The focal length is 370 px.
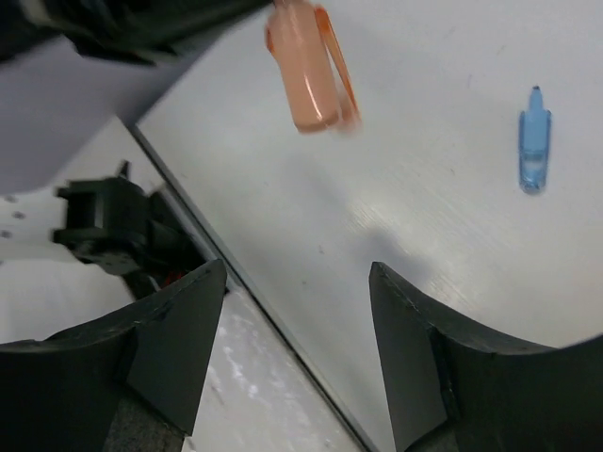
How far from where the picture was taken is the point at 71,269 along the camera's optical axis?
540mm

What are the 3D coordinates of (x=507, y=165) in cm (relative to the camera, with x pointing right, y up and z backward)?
(19.4, 5.7, -36.1)

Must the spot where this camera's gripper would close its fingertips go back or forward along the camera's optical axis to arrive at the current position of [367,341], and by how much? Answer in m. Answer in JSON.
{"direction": "forward", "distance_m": 0.207}

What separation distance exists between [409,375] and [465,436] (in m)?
0.027

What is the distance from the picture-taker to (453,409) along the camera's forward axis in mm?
64

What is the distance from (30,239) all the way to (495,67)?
0.496 meters

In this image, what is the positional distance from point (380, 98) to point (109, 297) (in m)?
0.437

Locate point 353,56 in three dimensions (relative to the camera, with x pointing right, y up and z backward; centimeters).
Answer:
(5.7, 21.7, -47.7)

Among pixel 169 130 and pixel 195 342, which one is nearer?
pixel 195 342

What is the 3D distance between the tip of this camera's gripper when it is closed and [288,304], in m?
0.259

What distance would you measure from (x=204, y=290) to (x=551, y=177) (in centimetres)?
34.6

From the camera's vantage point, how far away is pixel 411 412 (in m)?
0.090

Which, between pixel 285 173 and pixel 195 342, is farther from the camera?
pixel 285 173

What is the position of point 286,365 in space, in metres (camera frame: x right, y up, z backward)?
(-0.023, -0.144, -0.373)

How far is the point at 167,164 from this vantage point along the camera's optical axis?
54.0 cm

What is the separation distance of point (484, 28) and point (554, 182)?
0.667ft

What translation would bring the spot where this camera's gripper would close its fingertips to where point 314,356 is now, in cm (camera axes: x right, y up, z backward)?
(1.0, -11.5, -22.1)

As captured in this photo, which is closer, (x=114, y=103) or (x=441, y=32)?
(x=441, y=32)

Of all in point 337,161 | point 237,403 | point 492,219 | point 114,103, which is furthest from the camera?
point 114,103

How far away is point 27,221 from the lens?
33.1 cm

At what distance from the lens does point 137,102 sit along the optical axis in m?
0.627

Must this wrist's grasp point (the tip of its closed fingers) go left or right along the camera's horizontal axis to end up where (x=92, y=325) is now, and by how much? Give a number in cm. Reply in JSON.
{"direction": "left", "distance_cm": 4.4}

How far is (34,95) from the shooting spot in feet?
1.744

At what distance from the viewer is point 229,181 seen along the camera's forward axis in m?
0.485

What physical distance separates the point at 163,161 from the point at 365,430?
44.1 cm

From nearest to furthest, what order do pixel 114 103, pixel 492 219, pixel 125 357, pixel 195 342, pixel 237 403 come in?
pixel 125 357
pixel 195 342
pixel 492 219
pixel 237 403
pixel 114 103

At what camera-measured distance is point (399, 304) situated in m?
0.102
